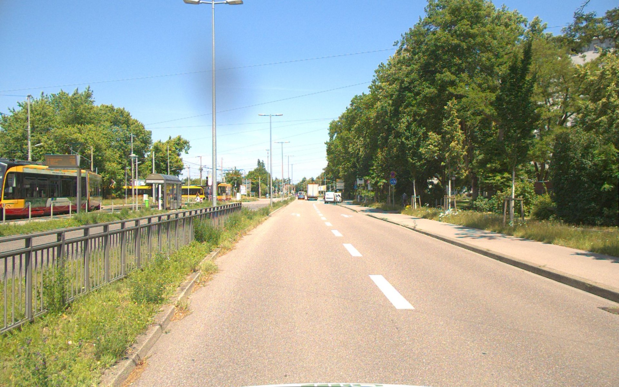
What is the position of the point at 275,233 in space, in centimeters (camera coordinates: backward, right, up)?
(-1965, -147, -156)

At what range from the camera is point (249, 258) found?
1217cm

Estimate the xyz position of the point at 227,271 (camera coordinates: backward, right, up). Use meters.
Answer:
(-10.14, -1.69, -1.50)

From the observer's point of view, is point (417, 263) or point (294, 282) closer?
point (294, 282)

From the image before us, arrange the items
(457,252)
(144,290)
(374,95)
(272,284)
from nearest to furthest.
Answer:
1. (144,290)
2. (272,284)
3. (457,252)
4. (374,95)

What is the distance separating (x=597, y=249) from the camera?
13.0 metres

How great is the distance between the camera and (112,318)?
531cm

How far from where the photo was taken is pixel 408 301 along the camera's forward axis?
7470 millimetres

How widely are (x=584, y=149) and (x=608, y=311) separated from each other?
17347 millimetres

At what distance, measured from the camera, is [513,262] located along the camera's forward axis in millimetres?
11990

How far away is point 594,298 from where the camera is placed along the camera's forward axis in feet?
26.4

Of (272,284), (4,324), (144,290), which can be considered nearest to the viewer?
(4,324)

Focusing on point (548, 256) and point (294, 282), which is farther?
point (548, 256)

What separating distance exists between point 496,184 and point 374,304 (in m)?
32.6

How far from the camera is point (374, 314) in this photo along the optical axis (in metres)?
6.67

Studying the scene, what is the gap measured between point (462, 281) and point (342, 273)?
220cm

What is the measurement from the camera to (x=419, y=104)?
1500 inches

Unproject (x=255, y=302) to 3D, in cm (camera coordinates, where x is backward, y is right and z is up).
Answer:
(-721, -82, -148)

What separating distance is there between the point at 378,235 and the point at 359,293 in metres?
11.2

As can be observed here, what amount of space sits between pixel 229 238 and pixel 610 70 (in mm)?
27438

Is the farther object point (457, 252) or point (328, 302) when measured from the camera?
point (457, 252)

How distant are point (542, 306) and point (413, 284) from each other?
7.37 ft

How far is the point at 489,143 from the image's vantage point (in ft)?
124
